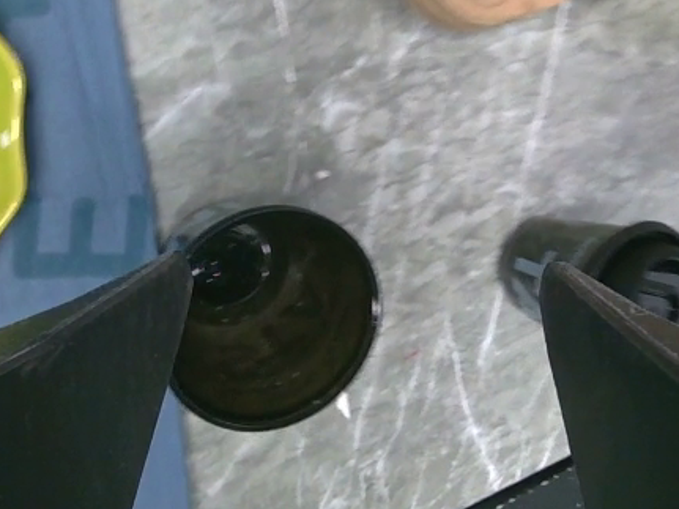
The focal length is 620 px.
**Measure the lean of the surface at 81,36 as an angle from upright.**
89°.

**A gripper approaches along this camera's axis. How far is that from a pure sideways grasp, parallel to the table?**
63°.

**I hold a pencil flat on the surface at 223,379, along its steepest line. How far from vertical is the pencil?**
9°.

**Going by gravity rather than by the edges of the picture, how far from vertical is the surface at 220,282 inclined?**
85°.

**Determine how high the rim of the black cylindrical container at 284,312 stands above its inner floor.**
4 inches.

